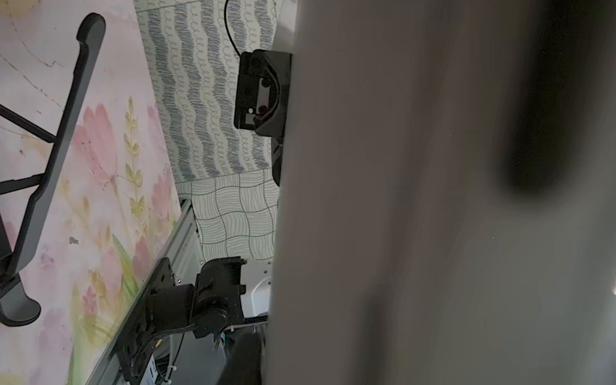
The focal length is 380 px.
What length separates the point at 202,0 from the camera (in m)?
0.728

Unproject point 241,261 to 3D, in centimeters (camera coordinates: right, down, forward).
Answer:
(-10.1, 9.2, 58.5)

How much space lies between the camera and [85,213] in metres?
0.459

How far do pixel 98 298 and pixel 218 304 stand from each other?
0.152m

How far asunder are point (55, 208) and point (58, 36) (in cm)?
19.2

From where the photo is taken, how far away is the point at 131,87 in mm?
618

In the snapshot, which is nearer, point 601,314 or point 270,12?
point 601,314

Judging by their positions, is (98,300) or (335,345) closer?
(335,345)

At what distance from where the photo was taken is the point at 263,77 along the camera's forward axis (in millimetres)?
313

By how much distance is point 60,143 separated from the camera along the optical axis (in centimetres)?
29.1

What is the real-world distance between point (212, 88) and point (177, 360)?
0.484 meters

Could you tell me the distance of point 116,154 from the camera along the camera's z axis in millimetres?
548

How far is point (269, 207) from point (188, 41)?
0.386m

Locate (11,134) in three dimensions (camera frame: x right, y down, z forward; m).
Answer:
(-0.278, -0.052, 0.344)

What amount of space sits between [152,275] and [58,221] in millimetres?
244

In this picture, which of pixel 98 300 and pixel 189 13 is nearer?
pixel 98 300

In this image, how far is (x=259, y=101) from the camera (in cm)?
32.6

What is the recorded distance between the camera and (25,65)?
0.368 m

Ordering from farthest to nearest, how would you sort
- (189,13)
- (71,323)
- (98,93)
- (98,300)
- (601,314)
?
1. (189,13)
2. (98,93)
3. (98,300)
4. (71,323)
5. (601,314)

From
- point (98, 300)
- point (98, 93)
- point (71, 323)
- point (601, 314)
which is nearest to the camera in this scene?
point (601, 314)

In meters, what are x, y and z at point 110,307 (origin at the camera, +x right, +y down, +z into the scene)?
(-0.251, 0.132, 0.499)

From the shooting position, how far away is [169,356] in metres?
0.660

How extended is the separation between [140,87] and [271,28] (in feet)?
0.917
